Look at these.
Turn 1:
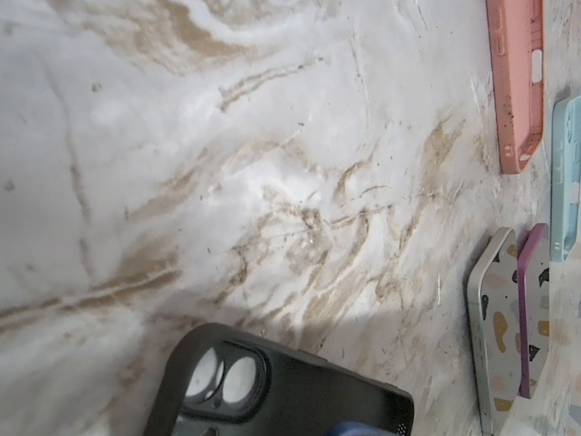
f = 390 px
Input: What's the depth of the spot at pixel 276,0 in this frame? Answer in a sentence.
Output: The camera is separated from the spot at pixel 276,0 by 5 in.
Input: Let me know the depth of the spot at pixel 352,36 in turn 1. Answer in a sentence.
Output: Relative to the camera, the spot at pixel 352,36 in turn 1 sits at a depth of 7 in.
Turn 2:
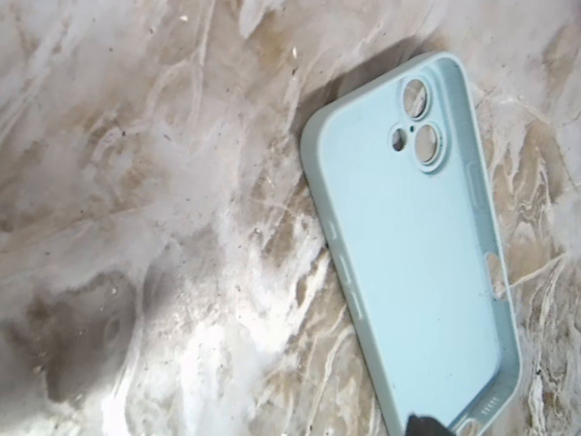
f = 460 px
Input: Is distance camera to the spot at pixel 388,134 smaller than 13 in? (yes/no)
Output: yes
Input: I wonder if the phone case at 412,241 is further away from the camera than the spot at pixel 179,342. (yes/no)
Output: yes
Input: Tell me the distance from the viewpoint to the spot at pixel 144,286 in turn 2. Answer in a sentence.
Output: In camera coordinates, the spot at pixel 144,286 in turn 2 has a depth of 5 in.
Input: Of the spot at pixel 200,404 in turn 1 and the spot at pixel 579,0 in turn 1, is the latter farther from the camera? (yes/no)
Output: yes
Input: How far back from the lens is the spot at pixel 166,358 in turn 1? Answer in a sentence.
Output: Looking through the camera, the spot at pixel 166,358 in turn 1 is about 4 in away.
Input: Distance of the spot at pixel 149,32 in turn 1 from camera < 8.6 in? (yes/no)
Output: yes
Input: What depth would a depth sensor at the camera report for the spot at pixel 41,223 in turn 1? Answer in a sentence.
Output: The estimated depth of the spot at pixel 41,223 in turn 1 from the camera is 3 in.
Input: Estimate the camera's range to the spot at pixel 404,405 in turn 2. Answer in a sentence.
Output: The photo places the spot at pixel 404,405 in turn 2 at a depth of 8 in.
